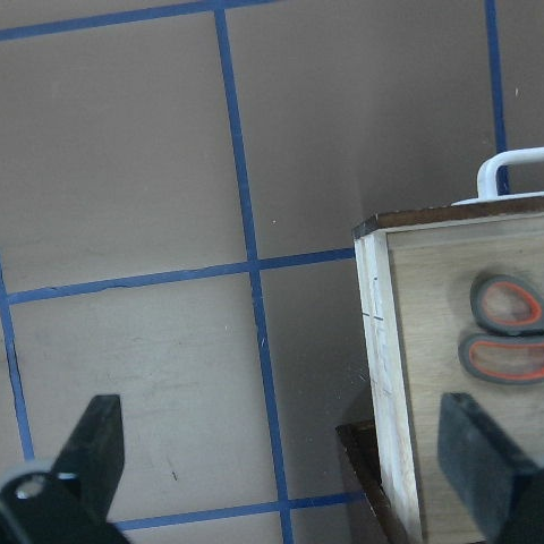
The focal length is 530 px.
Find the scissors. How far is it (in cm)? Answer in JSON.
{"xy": [542, 334], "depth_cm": 38.6}
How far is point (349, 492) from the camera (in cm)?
48.8
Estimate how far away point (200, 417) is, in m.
0.508
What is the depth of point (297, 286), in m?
0.497
